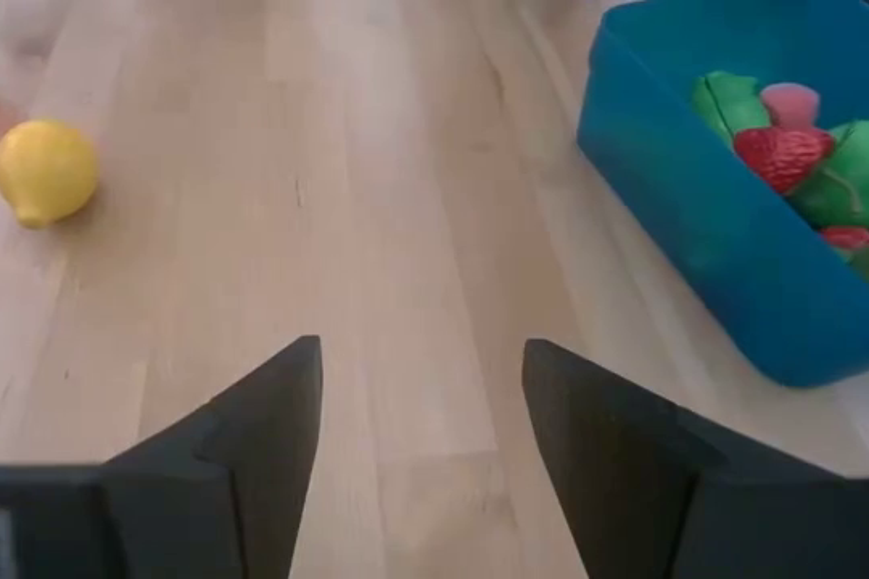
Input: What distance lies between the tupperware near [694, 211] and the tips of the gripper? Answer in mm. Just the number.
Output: 181
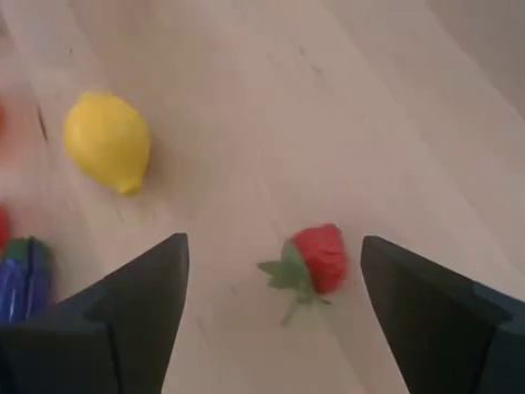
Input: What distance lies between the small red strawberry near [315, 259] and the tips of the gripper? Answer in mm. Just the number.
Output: 55
